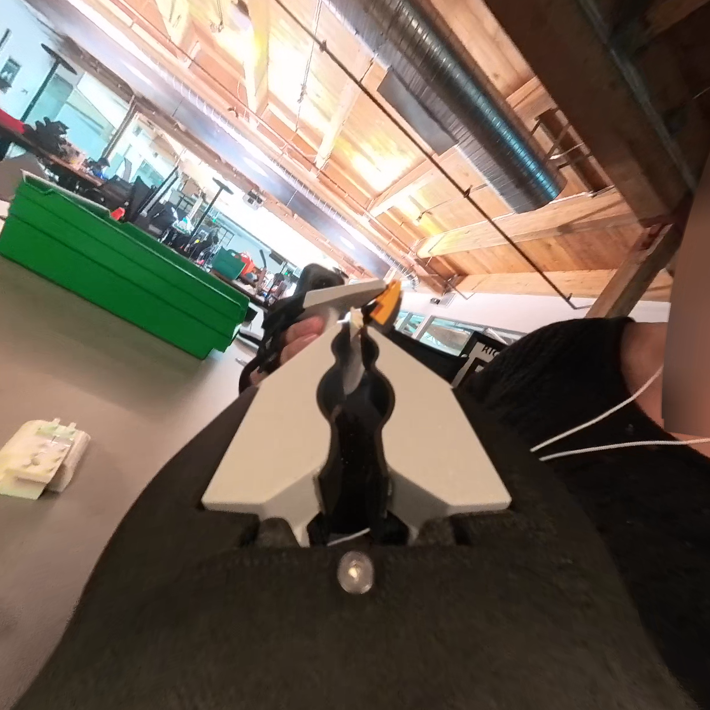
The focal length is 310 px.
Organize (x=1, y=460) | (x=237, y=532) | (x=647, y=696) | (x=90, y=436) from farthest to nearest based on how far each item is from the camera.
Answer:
(x=90, y=436), (x=1, y=460), (x=237, y=532), (x=647, y=696)

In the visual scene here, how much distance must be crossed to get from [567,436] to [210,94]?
663.8cm

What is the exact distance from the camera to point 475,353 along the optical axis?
900 millimetres

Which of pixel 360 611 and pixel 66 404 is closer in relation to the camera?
pixel 360 611

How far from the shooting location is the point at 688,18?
5.895 ft

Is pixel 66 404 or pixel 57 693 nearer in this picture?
pixel 57 693

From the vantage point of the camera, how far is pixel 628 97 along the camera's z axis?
193.8cm

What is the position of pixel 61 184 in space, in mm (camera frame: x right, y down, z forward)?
(-3406, -1969, 3750)

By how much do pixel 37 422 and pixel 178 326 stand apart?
0.295m

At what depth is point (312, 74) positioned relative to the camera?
4097 millimetres

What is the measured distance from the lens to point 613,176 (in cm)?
225.9

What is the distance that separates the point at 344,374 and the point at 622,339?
0.270 m

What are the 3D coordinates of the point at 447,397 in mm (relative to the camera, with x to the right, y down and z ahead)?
(27, 13, 91)

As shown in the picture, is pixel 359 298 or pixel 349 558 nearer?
pixel 349 558

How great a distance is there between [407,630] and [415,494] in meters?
0.026

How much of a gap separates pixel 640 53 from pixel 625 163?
573mm

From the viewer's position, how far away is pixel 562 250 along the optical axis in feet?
13.559

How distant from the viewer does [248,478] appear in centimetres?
6.9

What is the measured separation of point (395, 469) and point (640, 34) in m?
2.939

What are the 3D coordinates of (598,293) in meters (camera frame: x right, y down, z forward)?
(3.023, -0.739, 3.835)

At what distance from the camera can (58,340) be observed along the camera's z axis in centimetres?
29.9

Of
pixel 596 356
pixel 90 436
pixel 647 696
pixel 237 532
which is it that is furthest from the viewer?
pixel 596 356

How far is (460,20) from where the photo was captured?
8.184 feet
